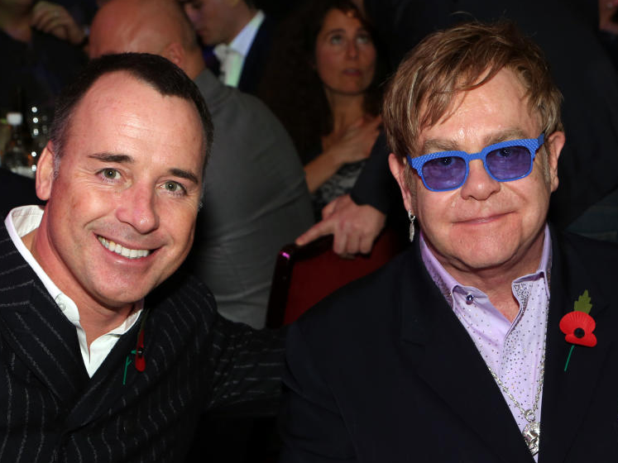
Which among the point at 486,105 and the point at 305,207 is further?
the point at 305,207

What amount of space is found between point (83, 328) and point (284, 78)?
332 centimetres

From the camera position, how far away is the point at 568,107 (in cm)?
268

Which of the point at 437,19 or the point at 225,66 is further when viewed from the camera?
the point at 225,66

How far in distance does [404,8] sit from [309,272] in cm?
101

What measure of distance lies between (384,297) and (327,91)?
10.3 ft

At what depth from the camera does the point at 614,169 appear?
2.64m

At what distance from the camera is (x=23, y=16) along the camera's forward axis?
20.0ft

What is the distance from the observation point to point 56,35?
5925mm

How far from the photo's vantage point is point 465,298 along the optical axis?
6.32ft

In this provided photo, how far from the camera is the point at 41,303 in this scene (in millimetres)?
1816

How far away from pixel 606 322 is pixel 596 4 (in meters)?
1.78

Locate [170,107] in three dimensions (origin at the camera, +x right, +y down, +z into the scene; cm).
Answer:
(-32, -29, 192)

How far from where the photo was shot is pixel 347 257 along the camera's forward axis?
2.62m

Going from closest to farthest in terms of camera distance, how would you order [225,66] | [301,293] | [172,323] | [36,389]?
[36,389]
[172,323]
[301,293]
[225,66]

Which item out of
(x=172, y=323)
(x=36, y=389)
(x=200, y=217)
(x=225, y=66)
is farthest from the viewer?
(x=225, y=66)

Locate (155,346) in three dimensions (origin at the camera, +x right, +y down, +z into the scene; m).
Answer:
(-0.38, 0.29, 2.02)

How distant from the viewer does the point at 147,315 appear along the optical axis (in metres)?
2.08

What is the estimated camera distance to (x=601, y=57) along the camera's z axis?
8.89 feet

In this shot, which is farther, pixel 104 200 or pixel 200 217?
pixel 200 217

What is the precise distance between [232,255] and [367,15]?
3.57 ft

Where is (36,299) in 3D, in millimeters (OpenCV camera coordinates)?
(-601, 151, 1814)

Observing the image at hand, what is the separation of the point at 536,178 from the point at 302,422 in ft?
2.54
